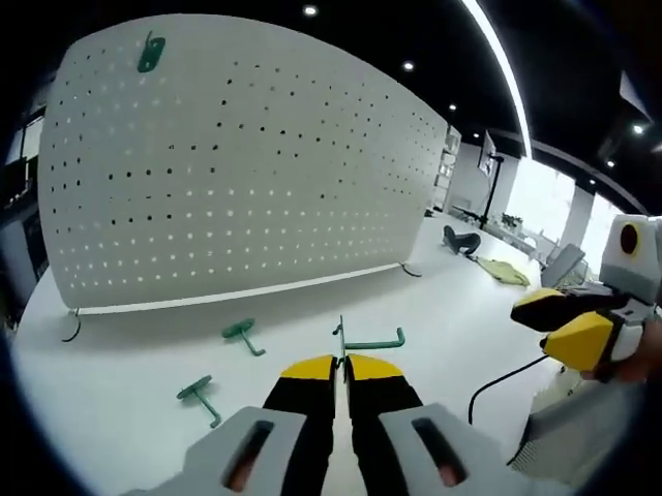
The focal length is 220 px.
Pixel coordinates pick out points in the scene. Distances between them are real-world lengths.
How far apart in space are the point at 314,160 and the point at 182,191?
172 millimetres

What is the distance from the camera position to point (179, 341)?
0.631 feet

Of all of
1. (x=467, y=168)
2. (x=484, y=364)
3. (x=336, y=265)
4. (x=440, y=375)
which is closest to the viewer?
(x=440, y=375)

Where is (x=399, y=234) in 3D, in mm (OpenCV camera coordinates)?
(139, -42, 467)

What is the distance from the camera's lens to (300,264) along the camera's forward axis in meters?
0.34

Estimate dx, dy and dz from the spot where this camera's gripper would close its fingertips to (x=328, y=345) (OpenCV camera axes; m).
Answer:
(-0.008, 0.065, 0.132)

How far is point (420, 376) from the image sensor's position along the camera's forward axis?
0.23 m

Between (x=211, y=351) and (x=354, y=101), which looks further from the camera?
(x=354, y=101)

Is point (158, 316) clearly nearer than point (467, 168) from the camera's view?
Yes

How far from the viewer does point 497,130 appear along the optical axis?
3317mm

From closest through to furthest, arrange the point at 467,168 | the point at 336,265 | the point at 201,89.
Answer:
the point at 201,89
the point at 336,265
the point at 467,168

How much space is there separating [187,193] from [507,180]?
6.03 metres

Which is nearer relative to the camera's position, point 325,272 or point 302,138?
point 302,138

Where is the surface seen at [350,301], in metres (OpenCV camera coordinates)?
(0.022, 0.079, 0.354)

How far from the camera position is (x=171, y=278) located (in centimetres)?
22.2

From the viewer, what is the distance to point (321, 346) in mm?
253

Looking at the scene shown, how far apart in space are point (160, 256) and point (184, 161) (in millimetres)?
117

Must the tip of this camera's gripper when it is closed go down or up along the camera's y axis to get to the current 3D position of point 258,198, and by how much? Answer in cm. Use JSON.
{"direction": "up", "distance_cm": 11.7}

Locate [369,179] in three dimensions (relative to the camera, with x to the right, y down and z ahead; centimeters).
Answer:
(5.5, -12.1, 34.2)

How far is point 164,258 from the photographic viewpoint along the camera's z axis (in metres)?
0.21

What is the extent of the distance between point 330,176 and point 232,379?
0.28 m

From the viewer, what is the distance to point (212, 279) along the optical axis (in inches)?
10.31

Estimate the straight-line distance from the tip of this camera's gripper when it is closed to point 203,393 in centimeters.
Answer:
15.5

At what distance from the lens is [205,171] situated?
0.648 feet

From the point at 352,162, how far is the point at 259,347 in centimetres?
28.2

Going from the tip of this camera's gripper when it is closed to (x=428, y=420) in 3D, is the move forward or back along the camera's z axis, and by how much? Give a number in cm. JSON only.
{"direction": "back", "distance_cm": 7.8}

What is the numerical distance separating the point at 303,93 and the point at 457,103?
466.6cm
